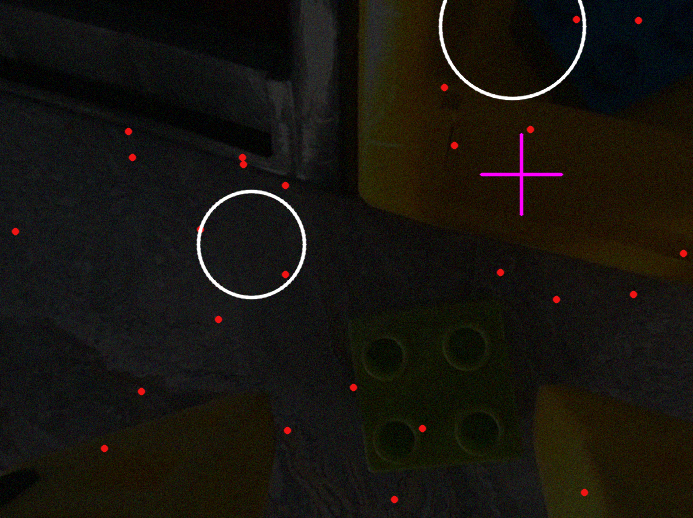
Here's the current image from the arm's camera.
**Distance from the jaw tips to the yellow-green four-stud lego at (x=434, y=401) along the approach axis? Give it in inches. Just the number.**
0.3

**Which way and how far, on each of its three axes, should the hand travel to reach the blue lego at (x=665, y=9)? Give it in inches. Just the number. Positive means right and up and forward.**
2.0, 2.6, 1.5

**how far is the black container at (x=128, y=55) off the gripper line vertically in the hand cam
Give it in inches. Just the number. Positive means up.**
2.3

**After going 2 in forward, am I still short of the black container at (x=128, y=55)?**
no

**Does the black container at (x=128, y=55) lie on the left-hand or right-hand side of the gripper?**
left

